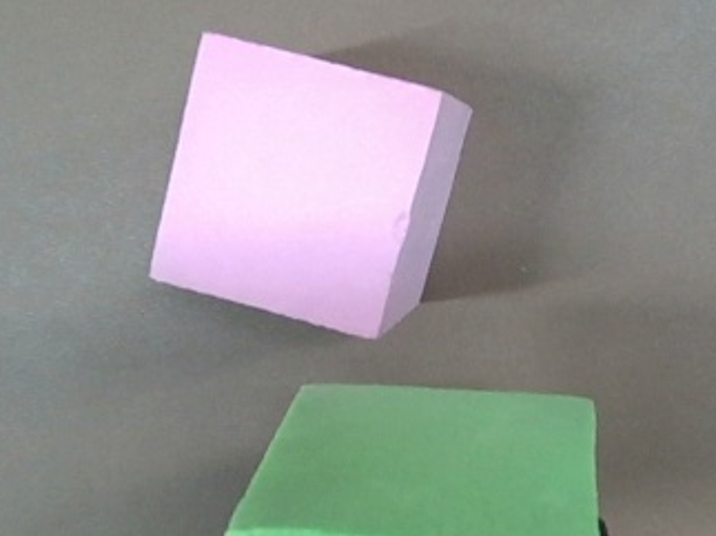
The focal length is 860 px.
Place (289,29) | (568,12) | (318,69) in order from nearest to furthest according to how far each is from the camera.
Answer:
1. (318,69)
2. (568,12)
3. (289,29)

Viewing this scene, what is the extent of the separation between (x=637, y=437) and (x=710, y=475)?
2.4 cm

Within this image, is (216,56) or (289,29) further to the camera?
(289,29)

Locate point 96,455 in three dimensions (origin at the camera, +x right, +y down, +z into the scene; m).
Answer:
(-0.083, 0.061, 0.294)

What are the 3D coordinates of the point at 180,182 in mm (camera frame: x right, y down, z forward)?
(-41, -20, 210)

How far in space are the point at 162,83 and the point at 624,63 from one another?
0.140 meters

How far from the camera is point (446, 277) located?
25.8 cm

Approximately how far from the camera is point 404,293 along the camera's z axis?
0.227 metres

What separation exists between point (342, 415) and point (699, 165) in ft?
0.446

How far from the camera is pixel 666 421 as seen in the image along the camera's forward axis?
0.246 meters

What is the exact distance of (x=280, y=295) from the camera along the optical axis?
20.7 centimetres

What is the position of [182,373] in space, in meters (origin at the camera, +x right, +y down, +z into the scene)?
(-0.054, 0.033, 0.283)

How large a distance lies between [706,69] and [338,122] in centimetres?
11.0

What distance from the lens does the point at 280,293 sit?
8.16 inches

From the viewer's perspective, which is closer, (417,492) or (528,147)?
(417,492)

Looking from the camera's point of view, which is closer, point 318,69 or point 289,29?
point 318,69

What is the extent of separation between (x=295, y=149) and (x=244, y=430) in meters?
0.113

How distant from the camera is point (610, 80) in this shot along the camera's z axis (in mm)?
238

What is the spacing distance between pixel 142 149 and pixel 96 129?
16 mm

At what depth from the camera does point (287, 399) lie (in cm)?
27.5

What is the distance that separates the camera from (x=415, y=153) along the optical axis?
0.196 meters

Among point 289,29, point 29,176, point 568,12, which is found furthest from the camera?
point 29,176

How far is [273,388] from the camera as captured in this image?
276 mm
